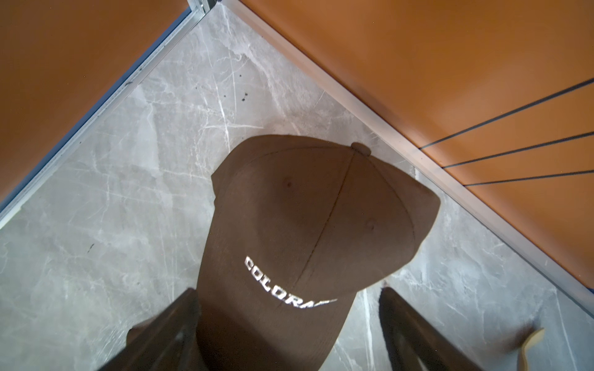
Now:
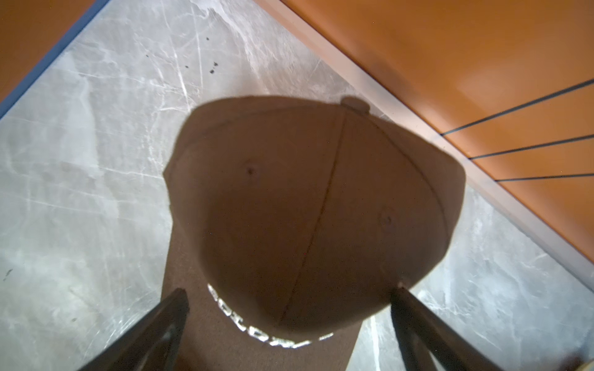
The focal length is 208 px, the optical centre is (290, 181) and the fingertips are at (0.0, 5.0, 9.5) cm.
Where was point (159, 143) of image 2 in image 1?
[203, 152]
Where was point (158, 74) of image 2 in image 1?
[204, 101]
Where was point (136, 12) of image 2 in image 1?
[189, 56]
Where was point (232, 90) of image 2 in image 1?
[258, 113]
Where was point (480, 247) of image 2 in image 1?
[449, 236]
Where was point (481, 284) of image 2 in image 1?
[451, 266]
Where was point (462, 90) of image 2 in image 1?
[429, 116]
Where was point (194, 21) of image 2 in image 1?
[230, 63]
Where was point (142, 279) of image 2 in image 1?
[189, 254]
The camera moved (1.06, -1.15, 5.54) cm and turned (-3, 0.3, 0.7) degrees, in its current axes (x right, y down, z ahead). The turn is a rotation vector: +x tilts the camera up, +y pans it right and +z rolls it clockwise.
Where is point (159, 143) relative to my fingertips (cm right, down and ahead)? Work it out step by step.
In image 1: (203, 152)
Lens distortion: small
With the camera's turn undone = (203, 152) rotated by (3, -0.3, -0.7) degrees = (201, 142)
Shift in x = 201 − 159 = 42 px
Pixels from centre = 201 − 290 = -89 px
Depth = (focal length × move right − pixels from centre × move ahead) ÷ shift = (208 × 1.06 − (-89) × 5.54) ÷ 42 = (220.48 − (-493.06)) ÷ 42 = 713.54 ÷ 42 = 17.0 cm
Right of the camera ≈ -10.7 cm
Down from the camera ≈ -2.9 cm
Offset = (right, down, depth) − fingertips = (-10.7, -2.9, 17.0) − (0.0, 5.0, 9.5) = (-10.7, -7.9, 7.5) cm
Would the fingertips close on that exact spot? no
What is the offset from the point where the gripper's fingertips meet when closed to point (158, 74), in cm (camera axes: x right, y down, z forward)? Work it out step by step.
In image 1: (204, 101)
Lens distortion: small
With the camera's turn undone = (204, 101) rotated by (3, -0.3, -0.7) degrees = (200, 89)
Shift in x = 200 − 158 = 42 px
Pixels from centre = 200 − 290 = -90 px
Depth = (focal length × move right − pixels from centre × move ahead) ÷ shift = (208 × 1.06 − (-90) × 5.54) ÷ 42 = (220.48 − (-498.6)) ÷ 42 = 719.08 ÷ 42 = 17.1 cm
Right of the camera ≈ -10.9 cm
Down from the camera ≈ -8.2 cm
Offset = (right, down, depth) − fingertips = (-10.9, -8.2, 17.1) − (0.0, 5.0, 9.5) = (-10.9, -13.2, 7.6) cm
Would the fingertips close on that exact spot? no
